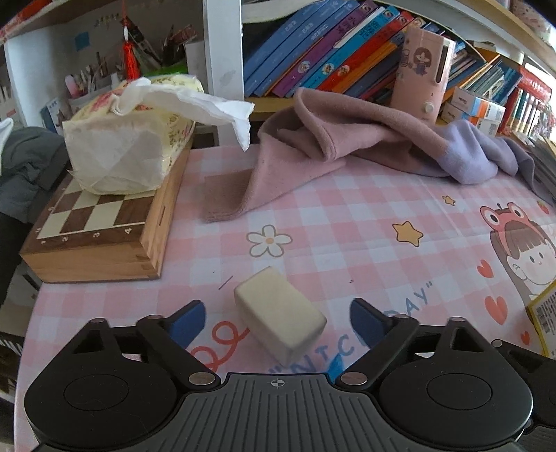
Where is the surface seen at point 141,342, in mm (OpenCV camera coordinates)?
(-51, 38, 81)

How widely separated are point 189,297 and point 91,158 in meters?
0.138

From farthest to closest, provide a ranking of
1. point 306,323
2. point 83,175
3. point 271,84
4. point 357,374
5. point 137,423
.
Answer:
point 271,84
point 83,175
point 306,323
point 357,374
point 137,423

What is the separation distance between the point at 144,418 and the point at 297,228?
0.213 m

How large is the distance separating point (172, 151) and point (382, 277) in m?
0.203

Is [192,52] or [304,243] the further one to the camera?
[192,52]

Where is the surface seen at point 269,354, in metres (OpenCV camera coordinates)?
(-0.007, 0.078, 0.166)

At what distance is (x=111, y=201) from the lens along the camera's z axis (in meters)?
0.191

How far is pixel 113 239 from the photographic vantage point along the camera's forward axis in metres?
0.166

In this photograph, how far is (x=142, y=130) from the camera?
0.155 meters

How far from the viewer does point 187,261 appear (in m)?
0.214

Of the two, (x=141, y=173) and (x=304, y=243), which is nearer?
(x=141, y=173)

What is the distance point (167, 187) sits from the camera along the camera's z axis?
229mm

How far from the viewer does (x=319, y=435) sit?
0.042 m

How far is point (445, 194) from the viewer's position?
0.296 metres

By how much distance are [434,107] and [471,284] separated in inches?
11.36

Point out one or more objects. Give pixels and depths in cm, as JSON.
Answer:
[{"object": "pink-and-lilac towel", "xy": [347, 145], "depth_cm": 26.5}, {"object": "tissue pack", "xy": [129, 138], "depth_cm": 15.6}, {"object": "wooden chessboard box", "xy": [101, 236], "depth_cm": 16.7}, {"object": "pink dispenser", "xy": [424, 70], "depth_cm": 28.2}]

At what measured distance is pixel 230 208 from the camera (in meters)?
0.252
